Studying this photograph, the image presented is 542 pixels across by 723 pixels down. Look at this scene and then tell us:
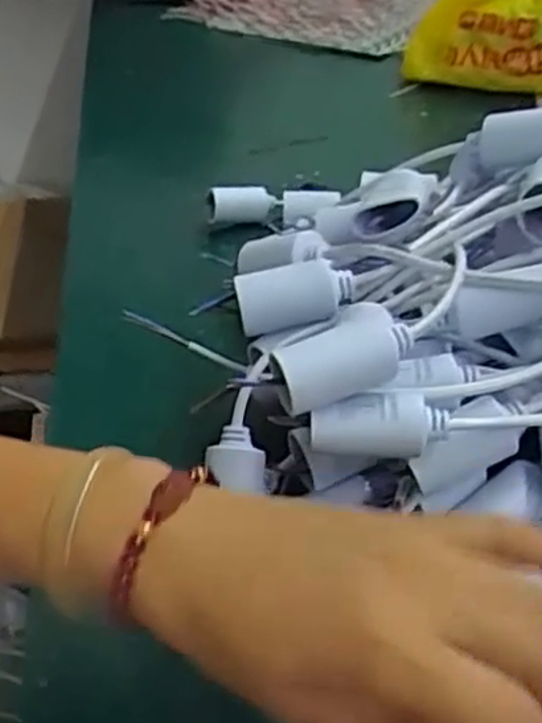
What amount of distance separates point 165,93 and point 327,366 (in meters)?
0.975

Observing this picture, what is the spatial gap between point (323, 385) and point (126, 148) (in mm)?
1026

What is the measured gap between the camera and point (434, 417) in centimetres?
32.0

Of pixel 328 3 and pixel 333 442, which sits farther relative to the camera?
pixel 328 3

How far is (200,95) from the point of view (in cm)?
116.2

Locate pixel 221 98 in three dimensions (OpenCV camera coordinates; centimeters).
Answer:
(-6.9, -34.9, 114.5)

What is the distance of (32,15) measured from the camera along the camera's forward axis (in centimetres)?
122.8

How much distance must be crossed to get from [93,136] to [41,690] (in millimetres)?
1091

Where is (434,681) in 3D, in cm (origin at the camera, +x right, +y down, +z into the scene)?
(4.2, 8.3, 20.6)

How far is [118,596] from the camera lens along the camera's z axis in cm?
24.3

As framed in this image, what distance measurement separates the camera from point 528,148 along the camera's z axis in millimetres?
427

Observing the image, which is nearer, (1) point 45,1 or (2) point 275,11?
(2) point 275,11

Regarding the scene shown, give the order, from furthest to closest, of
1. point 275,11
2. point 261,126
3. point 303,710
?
point 261,126 > point 275,11 > point 303,710

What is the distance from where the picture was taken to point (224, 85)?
1122 millimetres

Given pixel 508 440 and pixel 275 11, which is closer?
pixel 508 440

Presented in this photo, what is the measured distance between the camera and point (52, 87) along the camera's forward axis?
50.38 inches

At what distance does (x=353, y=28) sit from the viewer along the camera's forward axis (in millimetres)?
993

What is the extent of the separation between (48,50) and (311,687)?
3.976 feet

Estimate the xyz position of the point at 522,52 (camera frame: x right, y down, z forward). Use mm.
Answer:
(226, -276, 805)

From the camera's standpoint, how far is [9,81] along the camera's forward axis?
1.318m

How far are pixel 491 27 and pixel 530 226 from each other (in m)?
0.486

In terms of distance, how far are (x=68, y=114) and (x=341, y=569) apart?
1.215 meters

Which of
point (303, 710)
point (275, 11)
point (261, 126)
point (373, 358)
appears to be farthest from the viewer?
point (261, 126)
